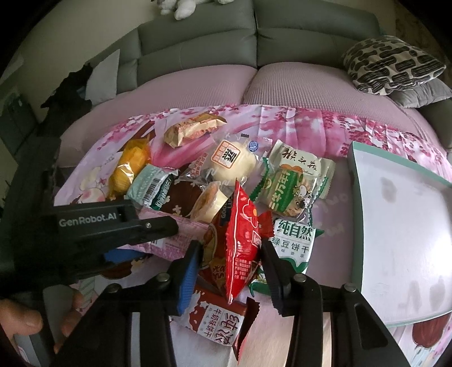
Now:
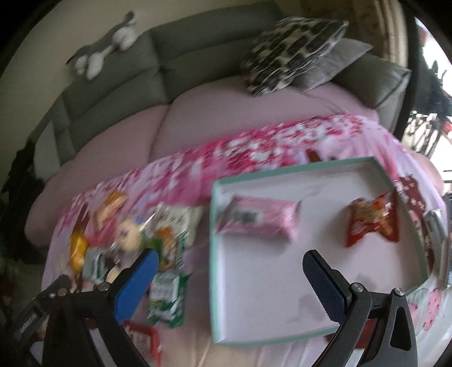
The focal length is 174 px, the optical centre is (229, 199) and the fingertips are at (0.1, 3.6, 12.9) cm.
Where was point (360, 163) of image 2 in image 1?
[445, 186]
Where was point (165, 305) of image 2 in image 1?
[296, 265]
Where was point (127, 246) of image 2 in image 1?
[229, 173]
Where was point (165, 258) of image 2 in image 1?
[302, 199]
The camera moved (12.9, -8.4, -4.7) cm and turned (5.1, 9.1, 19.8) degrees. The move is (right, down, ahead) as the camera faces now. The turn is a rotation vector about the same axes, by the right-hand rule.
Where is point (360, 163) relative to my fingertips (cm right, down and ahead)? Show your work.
Same point in image 1: (445, 186)
Lens distortion: too large to triangulate
Depth ≈ 23.6 cm
Right of the camera ≈ 22.9 cm
Down from the camera ≈ -6.3 cm
Offset = (right, down, depth) - fingertips = (22.9, -6.3, 23.6) - (0.1, 3.6, 12.9) = (22.8, -9.9, 10.7) cm
Is that point where the fingertips would close? no
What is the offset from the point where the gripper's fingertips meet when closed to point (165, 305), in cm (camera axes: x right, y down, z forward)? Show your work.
Same point in image 1: (296, 265)
Lens distortion: too large to triangulate
Depth ≈ 17.7 cm
Right of the camera ≈ -7.9 cm
Down from the camera ≈ 13.3 cm
Offset = (right, down, depth) - fingertips = (-7.9, 13.3, 17.7) - (0.1, 3.6, 12.9) = (-8.0, 9.7, 4.8) cm
Is that point where the fingertips would close? no
